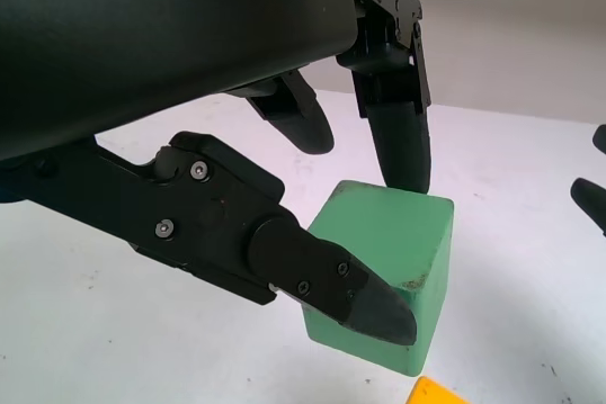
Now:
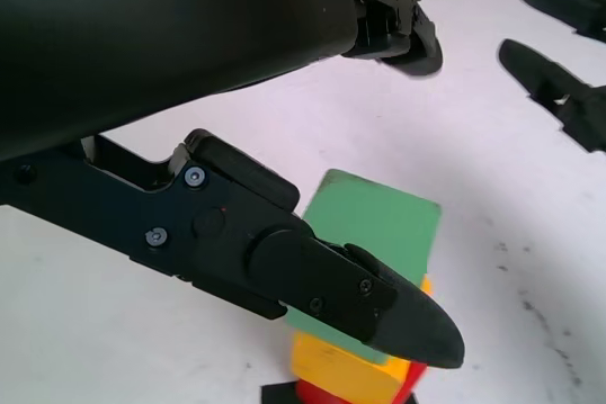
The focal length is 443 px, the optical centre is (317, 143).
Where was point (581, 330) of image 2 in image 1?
out of view
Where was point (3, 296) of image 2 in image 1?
[75, 368]
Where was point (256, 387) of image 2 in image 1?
out of view
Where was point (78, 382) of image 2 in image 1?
out of view
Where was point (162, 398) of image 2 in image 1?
out of view
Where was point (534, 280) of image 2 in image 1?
out of view
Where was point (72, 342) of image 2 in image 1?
out of view
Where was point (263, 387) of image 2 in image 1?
out of view
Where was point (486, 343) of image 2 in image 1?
out of view
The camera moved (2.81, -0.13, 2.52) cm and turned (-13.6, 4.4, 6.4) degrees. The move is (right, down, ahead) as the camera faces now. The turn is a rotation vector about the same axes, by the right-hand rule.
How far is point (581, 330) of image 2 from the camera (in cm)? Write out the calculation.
Same point in image 1: out of view, so can't triangulate
Depth ≈ 27.1 cm
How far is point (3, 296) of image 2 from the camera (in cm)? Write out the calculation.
Same point in image 1: (75, 368)
Lens distortion: small
Without the rotation = (75, 368) rotated by (13.6, -4.4, -6.4) degrees = (74, 280)
Disparity in x = 74 - 3 = 71 px
Pixels from centre = 74 - 317 = -243 px
Depth = (focal length · move right - pixels from centre · move ahead) / disparity = (443 · 2.81 - (-243) · 2.52) / 71 = (1244.83 - (-612.36)) / 71 = 1857.19 / 71 = 26.2 cm
